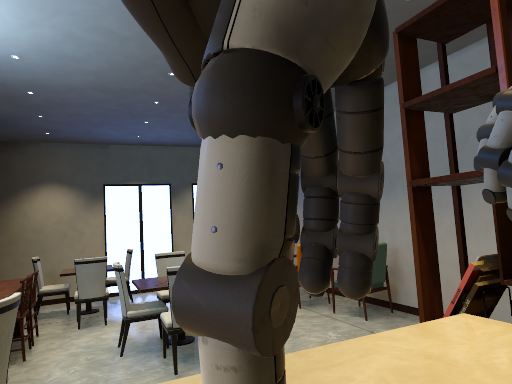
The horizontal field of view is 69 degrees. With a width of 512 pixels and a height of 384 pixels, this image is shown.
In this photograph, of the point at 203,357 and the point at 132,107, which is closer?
the point at 203,357

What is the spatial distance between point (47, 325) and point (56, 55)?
13.061 ft

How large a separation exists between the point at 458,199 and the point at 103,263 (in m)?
4.981

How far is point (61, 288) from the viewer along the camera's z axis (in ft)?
20.318

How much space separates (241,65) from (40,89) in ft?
18.059

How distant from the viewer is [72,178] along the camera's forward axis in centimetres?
757.5

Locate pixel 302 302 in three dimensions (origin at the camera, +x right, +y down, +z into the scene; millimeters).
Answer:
(764, 1817, 6090)

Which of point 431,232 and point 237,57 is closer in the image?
point 237,57

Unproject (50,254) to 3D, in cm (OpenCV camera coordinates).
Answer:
(-404.0, 122.9, 728.2)

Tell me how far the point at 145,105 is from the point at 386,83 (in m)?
3.526

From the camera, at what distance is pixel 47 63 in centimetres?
400.4

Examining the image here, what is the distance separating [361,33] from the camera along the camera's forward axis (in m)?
0.121

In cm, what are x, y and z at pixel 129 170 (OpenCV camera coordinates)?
(-274.8, -46.7, 804.8)

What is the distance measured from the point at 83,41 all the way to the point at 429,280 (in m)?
3.630

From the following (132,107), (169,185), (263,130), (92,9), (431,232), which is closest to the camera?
(263,130)

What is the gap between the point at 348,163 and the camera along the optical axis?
0.245 metres

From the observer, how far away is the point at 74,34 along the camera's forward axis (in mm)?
3452

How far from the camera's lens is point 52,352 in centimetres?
428.3

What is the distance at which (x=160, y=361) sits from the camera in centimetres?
378.8

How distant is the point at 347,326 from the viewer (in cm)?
461.0

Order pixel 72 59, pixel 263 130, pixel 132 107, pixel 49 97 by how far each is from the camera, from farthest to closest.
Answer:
pixel 132 107 → pixel 49 97 → pixel 72 59 → pixel 263 130

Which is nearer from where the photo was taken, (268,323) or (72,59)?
(268,323)

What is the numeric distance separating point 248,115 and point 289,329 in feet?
0.220
